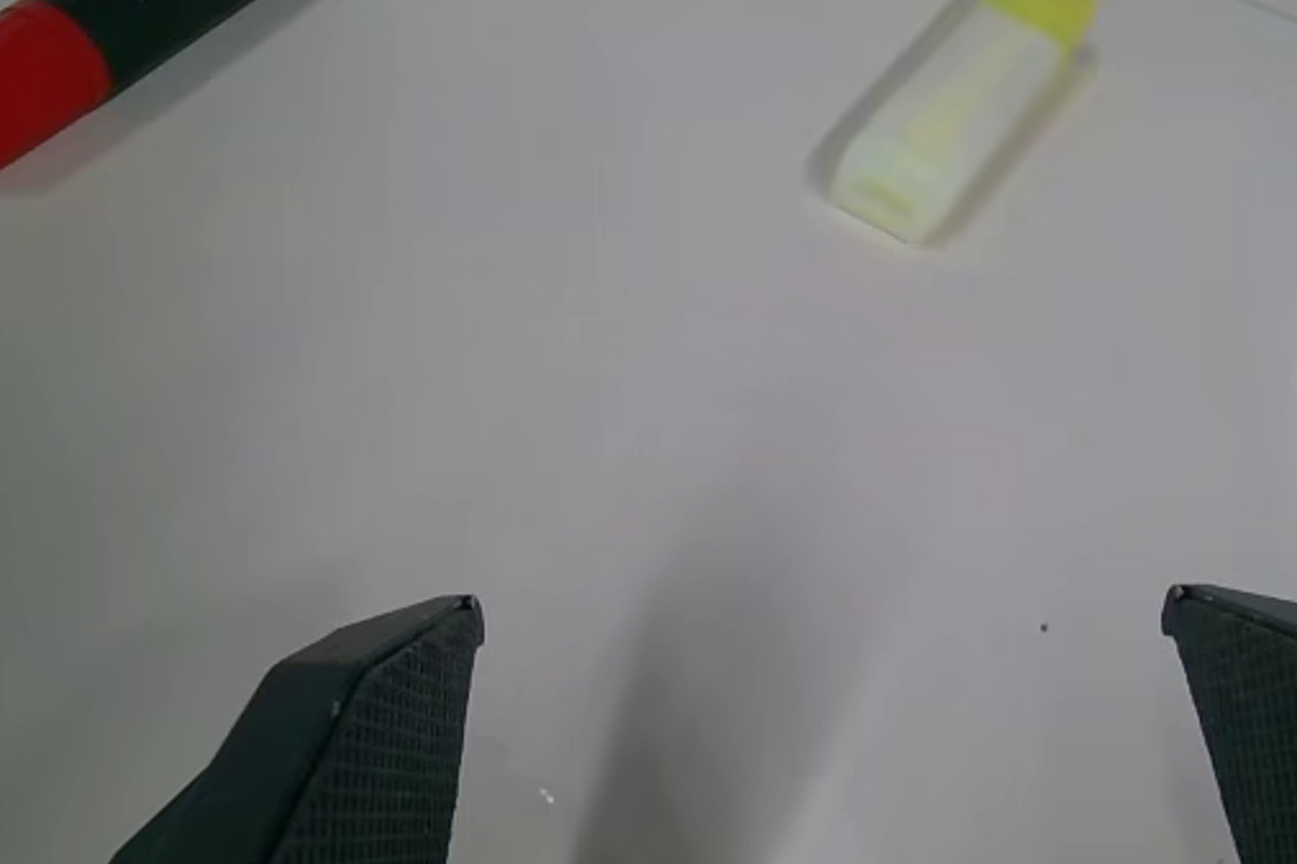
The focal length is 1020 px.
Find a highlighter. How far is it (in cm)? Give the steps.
Location: (959, 116)
Opposite edges: (921, 60), (1011, 136)
Size in pixels = sqrt((1011 - 921)**2 + (136 - 60)**2) = 118 px
Actual size ~ 2.6 cm
Depth = focal length * actual size / size in pixels = 1020 * 2.6 / 118 = 22.5 cm
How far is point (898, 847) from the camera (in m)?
0.137
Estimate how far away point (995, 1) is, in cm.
23.7
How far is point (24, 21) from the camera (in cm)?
17.1
